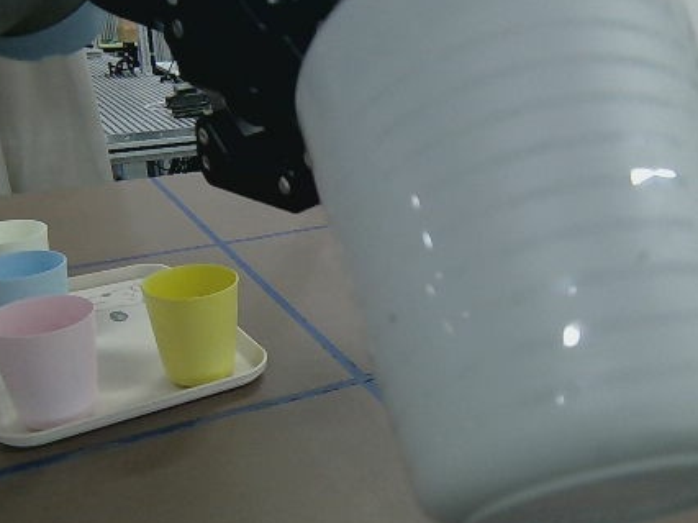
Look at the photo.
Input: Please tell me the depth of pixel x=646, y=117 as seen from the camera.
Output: About 108 mm.
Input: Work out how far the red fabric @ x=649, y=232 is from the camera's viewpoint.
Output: The camera can't see the red fabric from here.
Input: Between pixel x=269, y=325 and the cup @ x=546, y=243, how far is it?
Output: About 645 mm.
